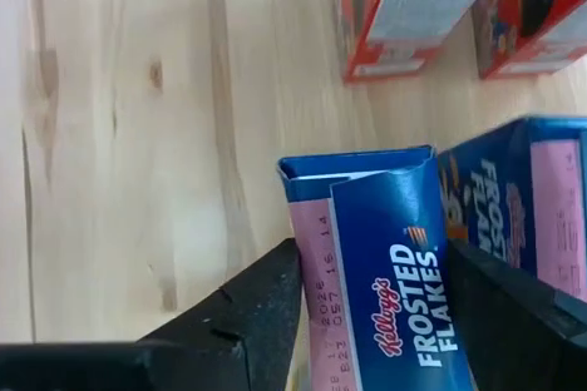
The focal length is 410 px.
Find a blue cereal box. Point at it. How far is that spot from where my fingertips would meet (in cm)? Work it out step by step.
Where the fingertips would meet: pixel (385, 260), depth ~ 10.9 cm
Blue cereal box: pixel (390, 372), depth ~ 9.6 cm
Ahead = object depth - fingertip depth = 9.6 - 10.9 = -1.3 cm
Right of the fingertips ~ 0.0 cm
Down from the fingertips ~ 2.5 cm
Distance = sqrt(ahead**2 + right**2 + down**2) = sqrt((-1.3)**2 + 0.0**2 + 2.5**2) = 2.8 cm
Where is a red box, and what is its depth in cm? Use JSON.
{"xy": [401, 5], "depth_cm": 14.3}
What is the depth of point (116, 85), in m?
0.262
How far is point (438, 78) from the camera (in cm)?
23.7
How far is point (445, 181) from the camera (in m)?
0.178
